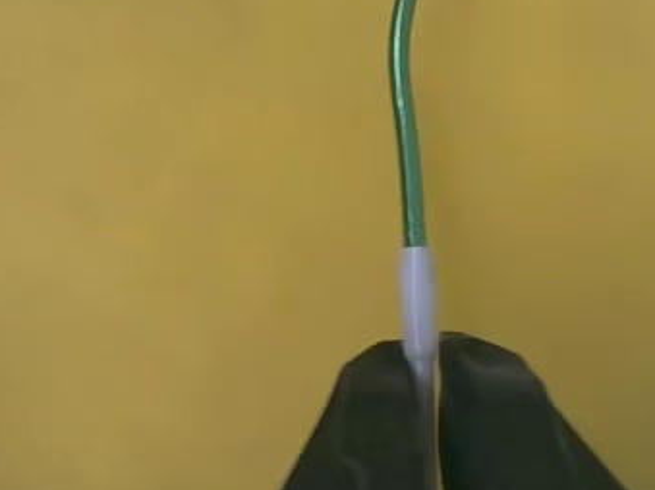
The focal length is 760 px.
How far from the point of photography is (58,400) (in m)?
0.13

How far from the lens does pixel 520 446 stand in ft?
0.23

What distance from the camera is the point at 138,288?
13.4cm

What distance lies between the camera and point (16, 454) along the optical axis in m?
0.13

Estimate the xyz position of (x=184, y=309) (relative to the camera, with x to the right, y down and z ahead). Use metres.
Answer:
(-0.025, 0.011, 0.132)

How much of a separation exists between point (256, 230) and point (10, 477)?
2.42 inches

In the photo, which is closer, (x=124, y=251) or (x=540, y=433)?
(x=540, y=433)

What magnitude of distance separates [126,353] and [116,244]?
0.064ft

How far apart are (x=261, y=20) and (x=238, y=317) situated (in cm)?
5.2

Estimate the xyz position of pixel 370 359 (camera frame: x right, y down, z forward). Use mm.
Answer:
(5, 13, 87)

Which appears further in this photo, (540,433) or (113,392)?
(113,392)

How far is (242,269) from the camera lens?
0.430ft

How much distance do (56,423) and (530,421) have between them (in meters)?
0.09

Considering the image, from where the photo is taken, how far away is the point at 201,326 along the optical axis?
13.1 centimetres

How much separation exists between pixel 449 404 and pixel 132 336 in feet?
0.23

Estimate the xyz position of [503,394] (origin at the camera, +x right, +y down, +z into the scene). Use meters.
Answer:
(0.018, 0.016, 0.078)

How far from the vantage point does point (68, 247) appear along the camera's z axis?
137 mm

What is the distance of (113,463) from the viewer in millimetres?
131

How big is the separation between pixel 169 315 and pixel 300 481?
0.222 ft

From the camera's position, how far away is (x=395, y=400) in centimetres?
7.8
